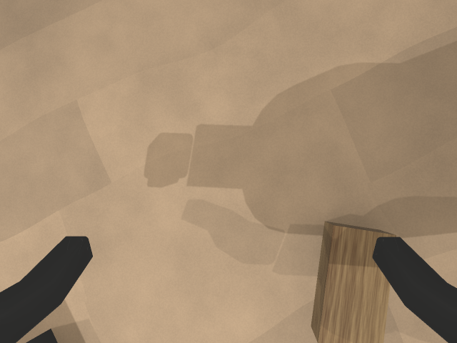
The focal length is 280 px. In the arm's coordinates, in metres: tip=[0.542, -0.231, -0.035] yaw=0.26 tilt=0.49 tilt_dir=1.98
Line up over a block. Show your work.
Block: pixel (350, 287)
Spot straight below the gripper: (238, 231)
Offset right in the picture ≈ 0.051 m
Offset up in the picture ≈ -0.022 m
Picture right, in the arm's axes = (cos(yaw), sin(yaw)) = (cos(0.26), sin(0.26)) = (0.966, 0.257)
Picture up, in the arm's axes = (-sin(yaw), cos(yaw)) = (-0.257, 0.966)
Move = offset right × picture right + offset up × picture up = 0.051 × (0.966, 0.257) + (-0.022) × (-0.257, 0.966) = (0.055, -0.008) m
Goal = tip + move = (0.542, -0.231) + (0.055, -0.008) = (0.597, -0.239) m
Distance to move = √(0.055² + (-0.008)²) = 0.056 m
Lined up before the move (within 0.02 m)? 0.056 ≥ 0.02, so no
